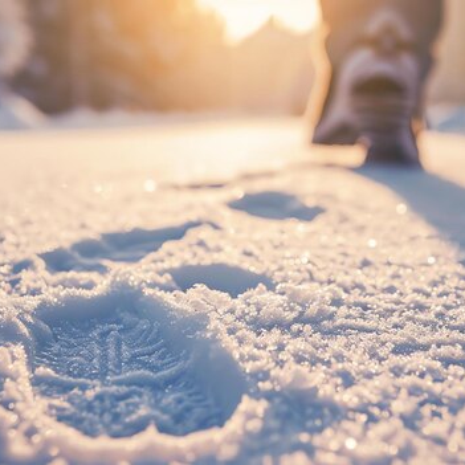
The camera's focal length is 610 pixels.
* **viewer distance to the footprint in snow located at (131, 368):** 32cm
